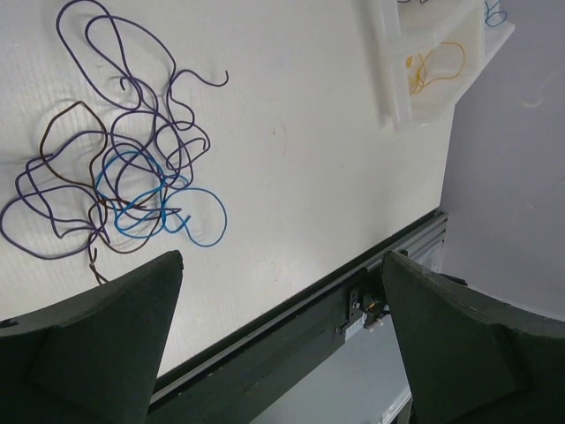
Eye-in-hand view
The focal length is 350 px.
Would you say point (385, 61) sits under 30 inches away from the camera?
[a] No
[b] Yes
b
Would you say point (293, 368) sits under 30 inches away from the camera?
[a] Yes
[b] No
a
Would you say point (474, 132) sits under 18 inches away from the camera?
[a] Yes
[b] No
b
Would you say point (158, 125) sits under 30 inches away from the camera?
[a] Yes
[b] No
a
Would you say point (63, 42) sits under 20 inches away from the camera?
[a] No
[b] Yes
b
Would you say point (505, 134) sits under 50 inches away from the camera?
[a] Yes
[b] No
a
